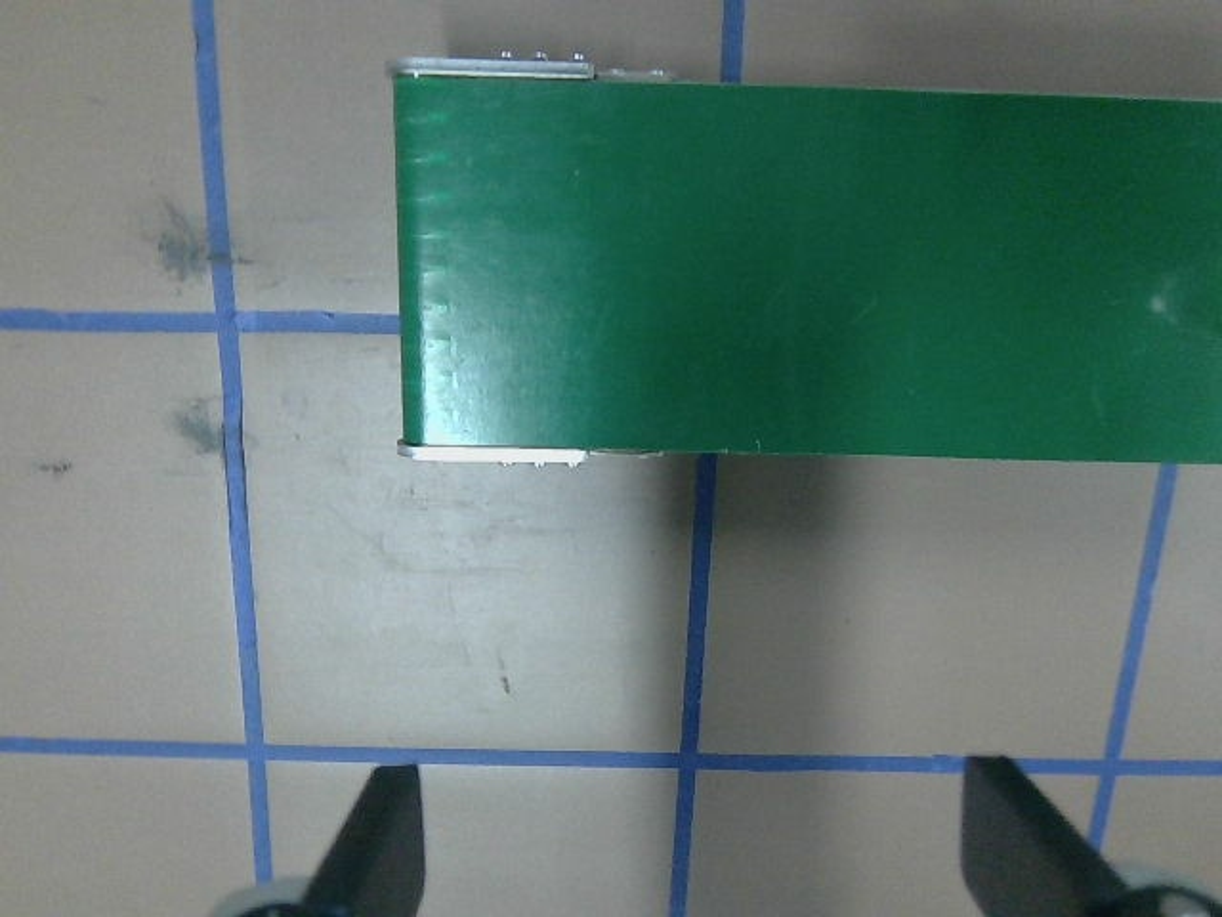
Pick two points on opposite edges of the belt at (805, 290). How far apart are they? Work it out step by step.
Real size ≈ 14.6 cm
Opposite edges: (800, 452), (812, 88)
Size in the image = sqrt((812 - 800)^2 + (452 - 88)^2) = 364 px
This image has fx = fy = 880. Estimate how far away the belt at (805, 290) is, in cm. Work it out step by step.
Depth = focal length * real size / size in the image = 880 * 14.6 / 364 = 35.3 cm
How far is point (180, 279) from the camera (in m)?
0.430
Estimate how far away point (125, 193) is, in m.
0.420
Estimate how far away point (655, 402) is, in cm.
37.2
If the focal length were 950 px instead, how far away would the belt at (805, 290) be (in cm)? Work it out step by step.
Depth = focal length * real size / size in the image = 950 * 14.6 / 364 = 38.1 cm
